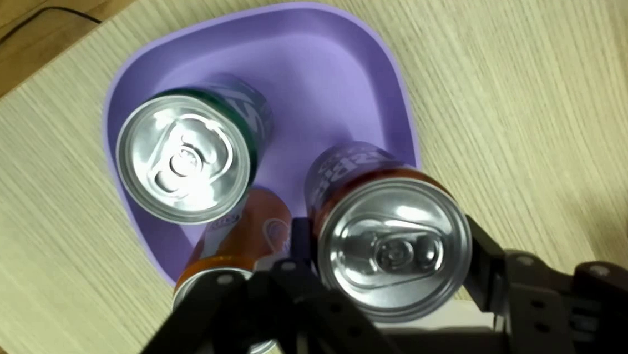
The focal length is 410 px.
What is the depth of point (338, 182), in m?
0.154
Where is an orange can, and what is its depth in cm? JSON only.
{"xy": [245, 235], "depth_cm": 20.6}
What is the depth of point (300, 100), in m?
0.261
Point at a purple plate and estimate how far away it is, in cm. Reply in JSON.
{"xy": [297, 48], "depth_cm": 25.1}
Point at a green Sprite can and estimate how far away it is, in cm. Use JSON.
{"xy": [196, 132], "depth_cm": 15.7}
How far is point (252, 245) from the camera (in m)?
0.198
